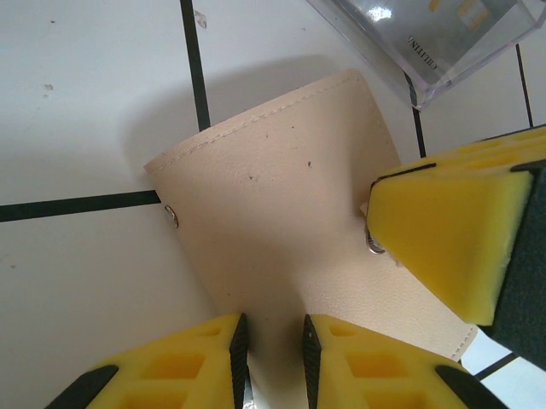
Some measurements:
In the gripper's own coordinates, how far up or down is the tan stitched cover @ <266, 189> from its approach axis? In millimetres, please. up by 35 millimeters
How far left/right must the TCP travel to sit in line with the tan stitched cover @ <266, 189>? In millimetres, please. left by 3 millimeters
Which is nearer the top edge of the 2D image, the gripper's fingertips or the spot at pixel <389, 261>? the spot at pixel <389, 261>
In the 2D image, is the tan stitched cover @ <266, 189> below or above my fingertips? above
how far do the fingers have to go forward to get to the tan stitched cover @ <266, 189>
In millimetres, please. roughly 16 millimeters
